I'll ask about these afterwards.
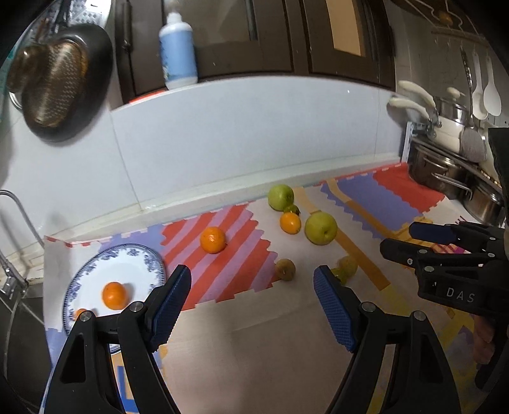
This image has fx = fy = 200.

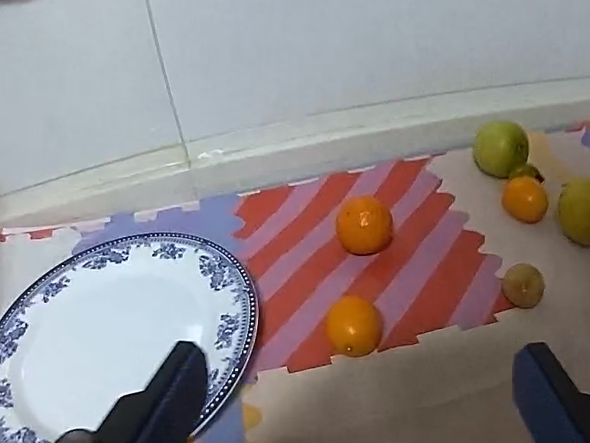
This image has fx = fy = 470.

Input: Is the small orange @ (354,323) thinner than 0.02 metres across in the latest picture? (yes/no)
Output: no
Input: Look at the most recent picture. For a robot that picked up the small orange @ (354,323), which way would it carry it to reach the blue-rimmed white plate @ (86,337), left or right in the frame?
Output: left
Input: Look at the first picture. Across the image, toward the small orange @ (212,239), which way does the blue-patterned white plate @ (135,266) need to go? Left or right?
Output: right
